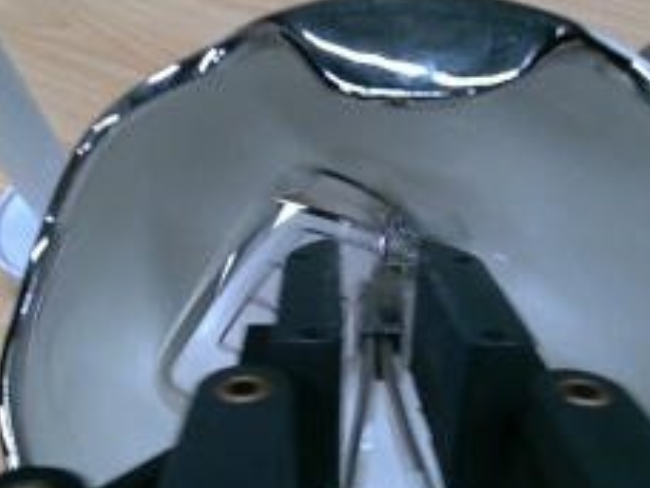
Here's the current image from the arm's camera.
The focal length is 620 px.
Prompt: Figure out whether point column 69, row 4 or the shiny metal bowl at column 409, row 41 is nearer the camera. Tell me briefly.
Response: The shiny metal bowl at column 409, row 41, it seems.

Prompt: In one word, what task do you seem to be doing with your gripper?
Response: Grasping

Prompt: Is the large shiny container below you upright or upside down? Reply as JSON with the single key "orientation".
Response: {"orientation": "upright"}

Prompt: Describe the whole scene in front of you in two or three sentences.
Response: My black gripper fingers reach down into a shiny, silvery bowl-like container with a wavy rim. Inside it is a light-coloured object with a shiny, rounded edge, and a thin metallic piece is between or just beyond my fingers. The container rests on a light wood-look surface.

